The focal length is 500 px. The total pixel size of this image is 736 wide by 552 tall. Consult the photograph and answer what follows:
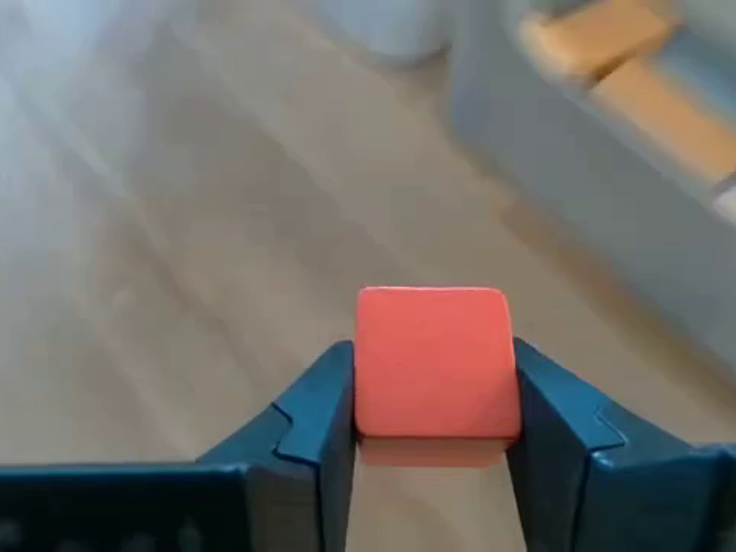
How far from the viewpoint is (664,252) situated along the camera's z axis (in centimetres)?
15.3

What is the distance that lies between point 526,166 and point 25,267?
0.174m

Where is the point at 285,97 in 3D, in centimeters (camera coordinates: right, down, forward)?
(-3.3, -7.2, 20.2)

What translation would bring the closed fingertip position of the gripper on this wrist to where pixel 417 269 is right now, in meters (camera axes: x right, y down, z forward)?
(0.005, -0.021, 0.060)

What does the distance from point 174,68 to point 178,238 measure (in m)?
0.084

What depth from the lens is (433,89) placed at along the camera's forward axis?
0.209 m

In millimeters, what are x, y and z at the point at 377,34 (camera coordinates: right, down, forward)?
(4, -102, 210)

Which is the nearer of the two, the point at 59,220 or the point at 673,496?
the point at 673,496

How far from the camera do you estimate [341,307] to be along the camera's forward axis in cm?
16.0

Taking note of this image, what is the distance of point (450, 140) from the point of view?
0.645 feet

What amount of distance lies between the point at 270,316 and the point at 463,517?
0.081 metres

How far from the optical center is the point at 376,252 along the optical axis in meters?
0.171

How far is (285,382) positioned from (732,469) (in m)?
0.121

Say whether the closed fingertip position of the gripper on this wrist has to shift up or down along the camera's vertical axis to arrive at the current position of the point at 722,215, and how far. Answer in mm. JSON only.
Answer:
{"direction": "up", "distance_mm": 35}

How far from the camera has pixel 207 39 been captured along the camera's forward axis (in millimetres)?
216

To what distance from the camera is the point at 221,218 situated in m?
0.174

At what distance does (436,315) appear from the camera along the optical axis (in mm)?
95

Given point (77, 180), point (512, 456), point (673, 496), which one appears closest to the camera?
point (673, 496)

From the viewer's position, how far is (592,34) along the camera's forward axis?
203 mm

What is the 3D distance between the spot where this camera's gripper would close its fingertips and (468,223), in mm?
83

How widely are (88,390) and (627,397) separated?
0.161m

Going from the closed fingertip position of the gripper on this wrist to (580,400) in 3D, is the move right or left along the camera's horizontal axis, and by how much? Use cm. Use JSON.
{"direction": "right", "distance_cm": 2.0}

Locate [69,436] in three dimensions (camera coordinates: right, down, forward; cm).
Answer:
(-8.2, 4.4, 13.8)

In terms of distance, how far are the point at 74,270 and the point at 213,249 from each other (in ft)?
0.145

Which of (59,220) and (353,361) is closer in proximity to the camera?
(353,361)

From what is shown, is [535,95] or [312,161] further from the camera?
[312,161]

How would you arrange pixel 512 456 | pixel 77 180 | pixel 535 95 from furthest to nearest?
1. pixel 77 180
2. pixel 535 95
3. pixel 512 456
